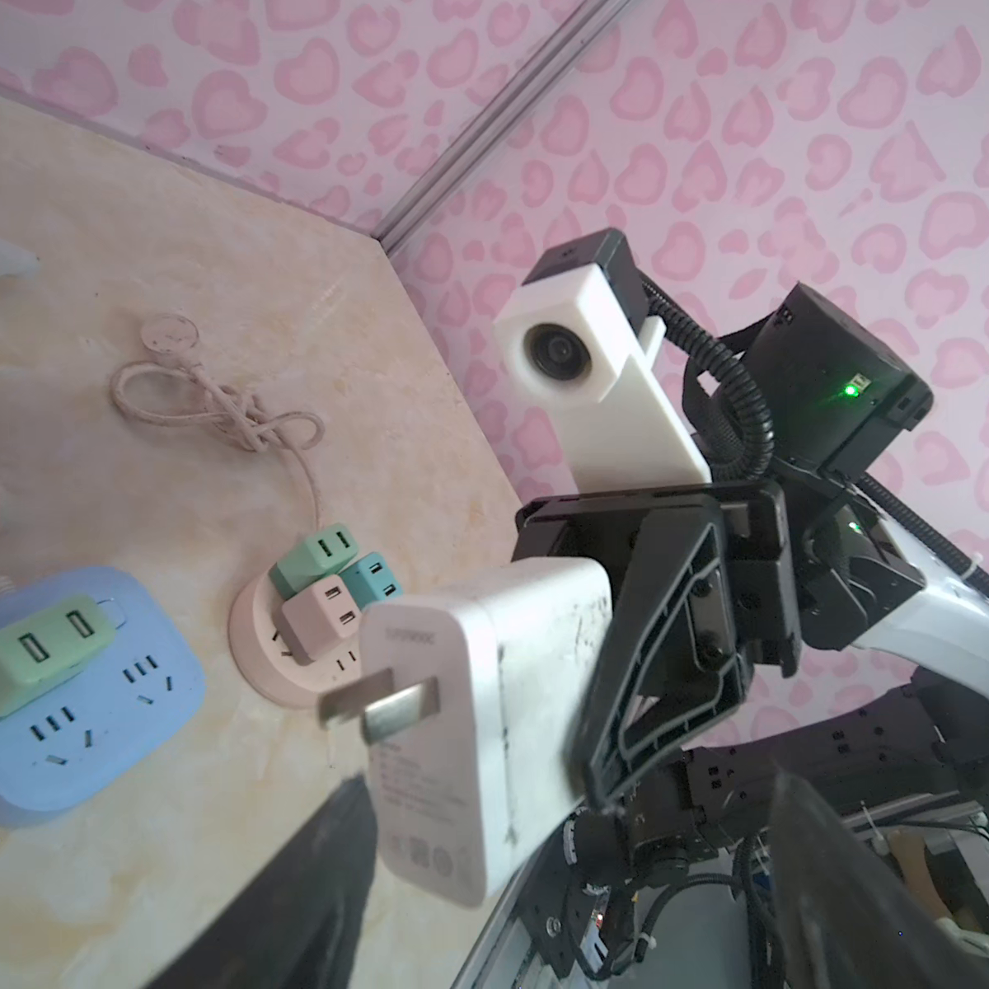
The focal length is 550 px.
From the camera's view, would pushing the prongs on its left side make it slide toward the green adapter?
No
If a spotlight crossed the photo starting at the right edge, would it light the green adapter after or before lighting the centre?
After
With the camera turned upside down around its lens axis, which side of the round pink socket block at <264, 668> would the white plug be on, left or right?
Left
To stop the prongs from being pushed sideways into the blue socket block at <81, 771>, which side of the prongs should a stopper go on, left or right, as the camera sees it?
Left
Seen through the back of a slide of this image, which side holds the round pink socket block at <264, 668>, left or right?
Right
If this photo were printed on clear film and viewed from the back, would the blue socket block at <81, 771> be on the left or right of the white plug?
Right
